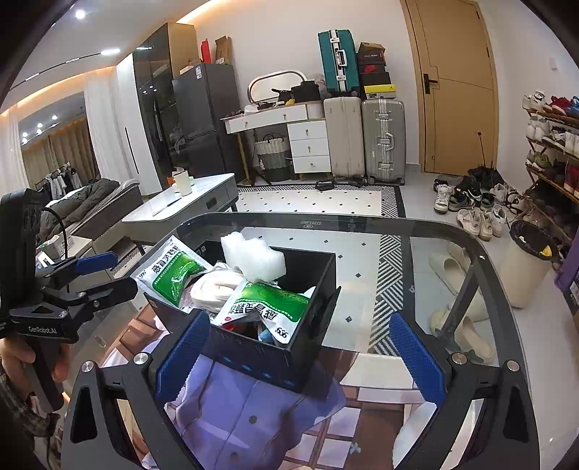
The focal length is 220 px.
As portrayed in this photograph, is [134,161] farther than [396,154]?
Yes

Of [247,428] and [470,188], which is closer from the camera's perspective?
[247,428]

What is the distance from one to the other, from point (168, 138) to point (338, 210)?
2371mm

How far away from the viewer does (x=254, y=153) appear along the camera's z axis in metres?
2.170

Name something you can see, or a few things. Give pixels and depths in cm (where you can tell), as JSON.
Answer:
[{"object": "black box", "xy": [275, 356], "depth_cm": 13.9}, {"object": "glass table", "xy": [427, 275]}]

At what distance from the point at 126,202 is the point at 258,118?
1377 millimetres

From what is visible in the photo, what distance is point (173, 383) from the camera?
62 mm

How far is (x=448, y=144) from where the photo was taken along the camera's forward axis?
1653mm

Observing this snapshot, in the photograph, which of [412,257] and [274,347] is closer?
[274,347]

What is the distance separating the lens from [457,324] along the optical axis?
1.203ft

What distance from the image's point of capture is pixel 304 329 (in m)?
0.153

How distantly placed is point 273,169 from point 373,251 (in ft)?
4.784

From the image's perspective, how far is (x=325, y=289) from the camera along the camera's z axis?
197 millimetres

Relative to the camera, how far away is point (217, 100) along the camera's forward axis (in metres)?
1.767

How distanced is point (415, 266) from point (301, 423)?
898 mm

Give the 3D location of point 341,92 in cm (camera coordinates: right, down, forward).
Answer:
(33.1, -126.7, 142.4)

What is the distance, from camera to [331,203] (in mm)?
1519

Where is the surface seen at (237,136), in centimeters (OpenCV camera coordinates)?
(-66.8, -120.6, 207.0)
